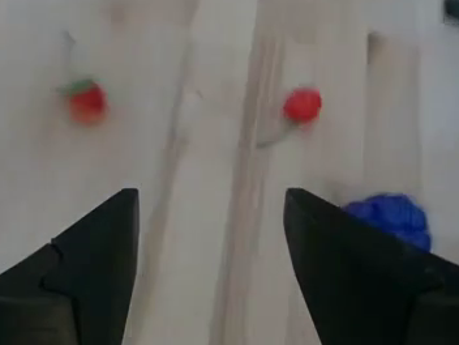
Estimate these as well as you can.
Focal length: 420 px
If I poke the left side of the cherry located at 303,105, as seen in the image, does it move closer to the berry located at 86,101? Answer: no
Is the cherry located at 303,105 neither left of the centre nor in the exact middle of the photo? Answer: yes
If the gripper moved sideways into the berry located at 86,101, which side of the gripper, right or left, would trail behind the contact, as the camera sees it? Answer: right
